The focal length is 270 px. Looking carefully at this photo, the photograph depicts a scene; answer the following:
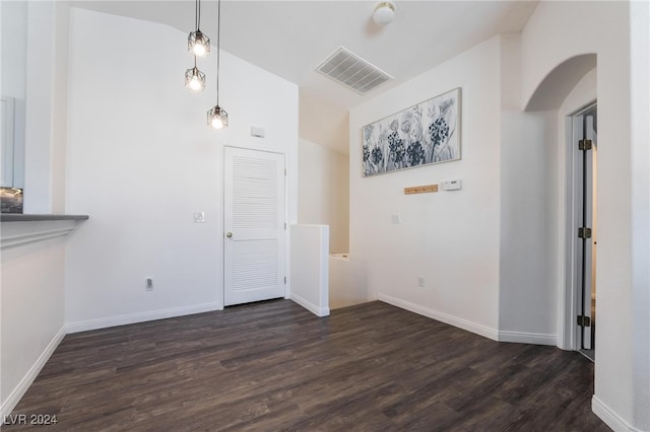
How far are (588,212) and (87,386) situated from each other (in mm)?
4169

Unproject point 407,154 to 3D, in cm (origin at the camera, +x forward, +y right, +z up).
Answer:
(349, 107, 79)

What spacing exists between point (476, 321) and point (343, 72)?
336 cm

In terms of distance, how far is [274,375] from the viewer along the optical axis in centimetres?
198

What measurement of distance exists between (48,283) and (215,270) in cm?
150

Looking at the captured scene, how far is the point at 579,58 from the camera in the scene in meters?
1.92

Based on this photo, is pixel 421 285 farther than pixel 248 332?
Yes

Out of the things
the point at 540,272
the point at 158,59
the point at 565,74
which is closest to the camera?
the point at 565,74

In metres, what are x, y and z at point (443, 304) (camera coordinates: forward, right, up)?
(3.09, 1.35, -1.02)

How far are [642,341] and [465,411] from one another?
38.7 inches

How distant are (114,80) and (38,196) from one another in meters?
1.40

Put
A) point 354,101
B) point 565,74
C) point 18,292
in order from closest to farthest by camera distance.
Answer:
point 18,292
point 565,74
point 354,101

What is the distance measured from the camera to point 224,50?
11.3 feet

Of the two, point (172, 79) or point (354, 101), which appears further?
point (354, 101)

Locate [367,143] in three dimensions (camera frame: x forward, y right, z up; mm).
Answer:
(4164, 649, 1119)

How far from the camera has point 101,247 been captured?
2.81 metres

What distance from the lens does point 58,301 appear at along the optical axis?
8.13ft

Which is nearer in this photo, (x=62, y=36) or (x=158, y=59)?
(x=62, y=36)

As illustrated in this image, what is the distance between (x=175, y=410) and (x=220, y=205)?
2.28m

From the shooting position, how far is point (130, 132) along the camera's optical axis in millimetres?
2932

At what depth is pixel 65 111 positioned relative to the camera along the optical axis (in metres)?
2.64

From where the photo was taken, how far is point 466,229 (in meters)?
2.89

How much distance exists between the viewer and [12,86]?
2.29 m
